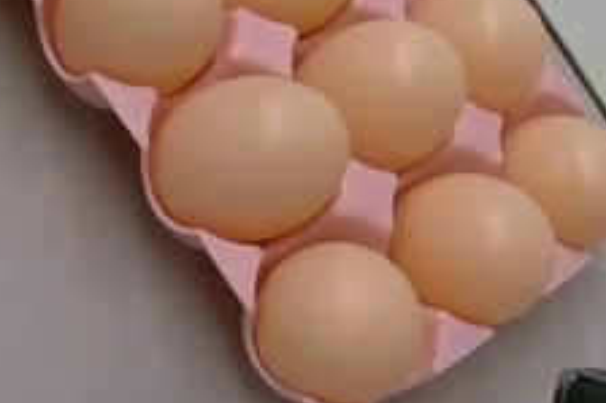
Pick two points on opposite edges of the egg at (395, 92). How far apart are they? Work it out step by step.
Actual size ≈ 3.8 cm
Opposite edges: (348, 28), (436, 147)
Size in the image = √((436 - 348)² + (147 - 28)²) = 148 px
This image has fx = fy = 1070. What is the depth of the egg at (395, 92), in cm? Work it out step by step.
Distance from the camera = focal length · actual size / size in the image = 1070 · 3.8 / 148 = 27.5 cm
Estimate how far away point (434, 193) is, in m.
0.269
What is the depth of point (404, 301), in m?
0.243
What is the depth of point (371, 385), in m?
0.242
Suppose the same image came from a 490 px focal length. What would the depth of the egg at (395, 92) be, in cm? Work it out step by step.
Distance from the camera = focal length · actual size / size in the image = 490 · 3.8 / 148 = 12.6 cm
